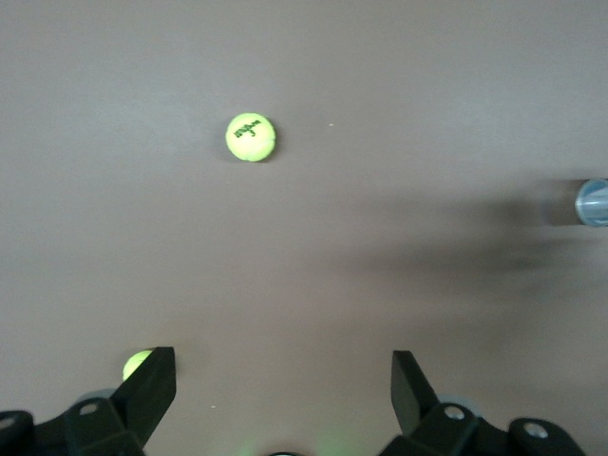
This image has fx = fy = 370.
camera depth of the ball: 51.0 cm
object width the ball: 7.1 cm
